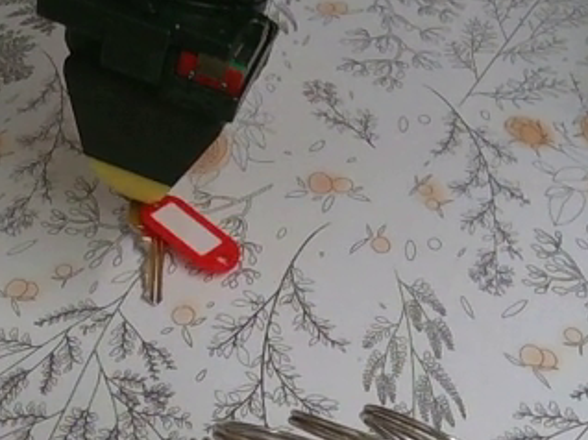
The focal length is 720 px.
Query: How far away does pixel column 132, row 0 sit from the point where this was shot?
(1) 13.1 centimeters
(2) 59.6 centimeters
(3) 21.7 centimeters
(4) 35.9 centimeters
Result: (3) 21.7 centimeters
Query: Is the distance from the camera to pixel column 511, row 213 greater than the distance to pixel column 111, row 126?
(1) Yes
(2) No
Result: (1) Yes
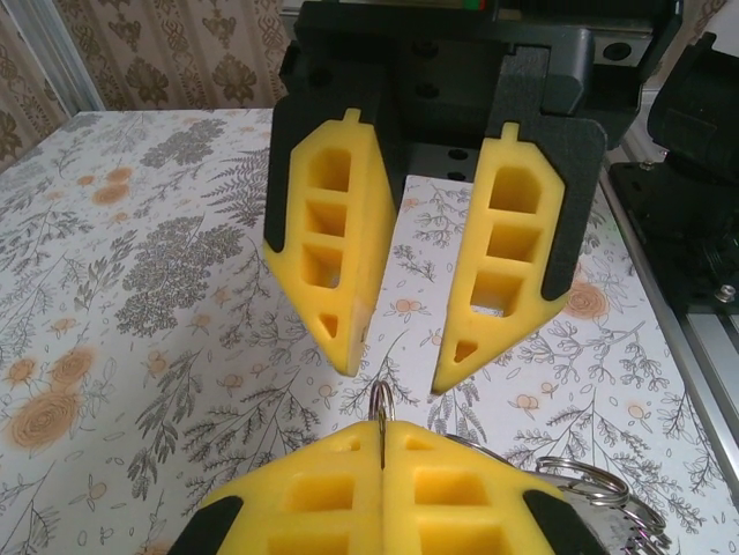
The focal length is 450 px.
Query: How far away does pixel column 314, row 26 sit from the point where this was shot?
(1) 4.4 centimeters
(2) 11.0 centimeters
(3) 6.9 centimeters
(4) 2.8 centimeters
Result: (2) 11.0 centimeters
Query: Is the distance from the camera to pixel column 321, row 259 greater than the distance to pixel column 47, row 431?
(1) Yes
(2) No
Result: (2) No
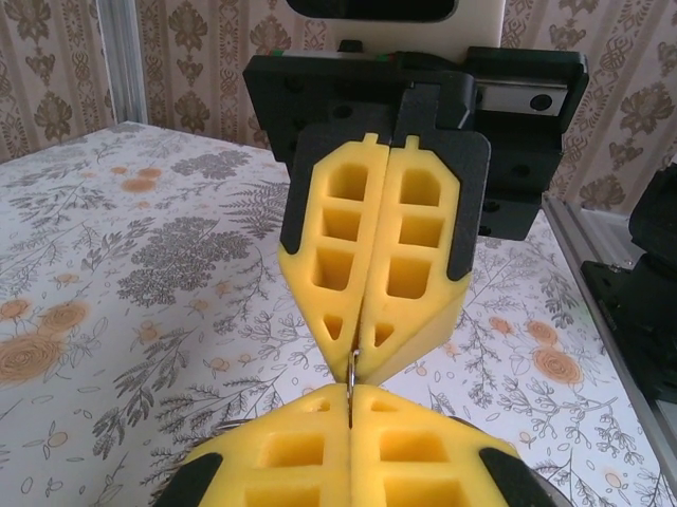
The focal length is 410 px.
Query: How far away does pixel column 346, row 320 sit from the point where this was shot?
(1) 41.8 centimeters
(2) 20.8 centimeters
(3) 10.3 centimeters
(4) 5.1 centimeters
Result: (3) 10.3 centimeters
Query: Is the distance from the camera to pixel column 244, row 157 greater than the distance to pixel column 235, row 224?
(1) Yes
(2) No
Result: (1) Yes
